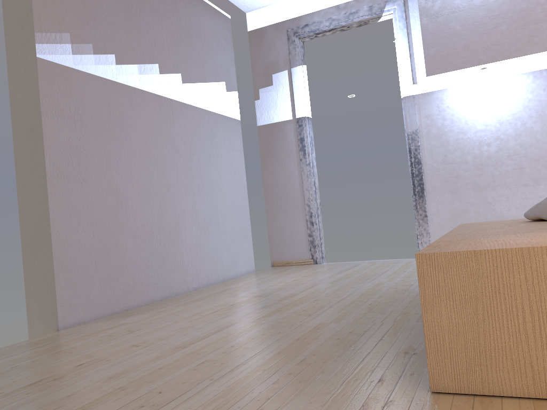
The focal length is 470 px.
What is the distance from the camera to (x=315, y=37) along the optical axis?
422 centimetres

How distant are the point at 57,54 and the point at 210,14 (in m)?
1.72

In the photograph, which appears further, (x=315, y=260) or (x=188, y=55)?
(x=315, y=260)

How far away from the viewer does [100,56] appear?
8.73 feet

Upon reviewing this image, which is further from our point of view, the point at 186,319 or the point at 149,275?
the point at 149,275

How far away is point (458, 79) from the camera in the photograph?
3654 millimetres

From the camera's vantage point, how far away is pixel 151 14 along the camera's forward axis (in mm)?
3120

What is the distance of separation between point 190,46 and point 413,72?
5.77ft

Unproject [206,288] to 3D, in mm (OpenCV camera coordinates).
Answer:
(-459, 576, 3266)

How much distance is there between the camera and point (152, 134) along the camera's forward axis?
300cm

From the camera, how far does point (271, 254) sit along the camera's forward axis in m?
4.35

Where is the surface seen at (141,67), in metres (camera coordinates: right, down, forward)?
(-0.83, -0.86, 2.97)

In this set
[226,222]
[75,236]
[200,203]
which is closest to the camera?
[75,236]

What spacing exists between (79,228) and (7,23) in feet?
3.54

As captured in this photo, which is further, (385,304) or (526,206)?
(526,206)

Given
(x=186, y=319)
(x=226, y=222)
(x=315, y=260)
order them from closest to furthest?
(x=186, y=319), (x=226, y=222), (x=315, y=260)

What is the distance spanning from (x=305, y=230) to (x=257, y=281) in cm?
98

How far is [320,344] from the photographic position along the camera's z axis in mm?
1523

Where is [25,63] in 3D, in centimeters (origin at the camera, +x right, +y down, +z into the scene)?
(-121, -69, 231)

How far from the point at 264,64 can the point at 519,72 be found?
2.11 metres

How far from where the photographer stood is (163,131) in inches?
122

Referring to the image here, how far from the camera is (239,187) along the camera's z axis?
12.9 ft

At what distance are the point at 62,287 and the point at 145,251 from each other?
62 centimetres
